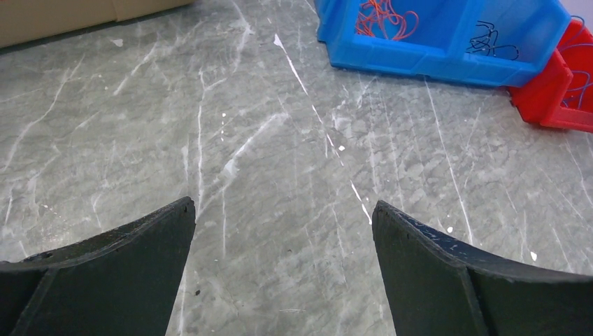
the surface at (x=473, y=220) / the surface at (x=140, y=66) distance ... 15.3 in
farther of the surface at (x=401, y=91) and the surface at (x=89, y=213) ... the surface at (x=401, y=91)
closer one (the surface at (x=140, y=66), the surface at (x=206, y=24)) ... the surface at (x=140, y=66)
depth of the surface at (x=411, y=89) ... 15.9 in
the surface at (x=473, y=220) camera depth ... 13.0 in
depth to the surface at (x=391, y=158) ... 13.4 in
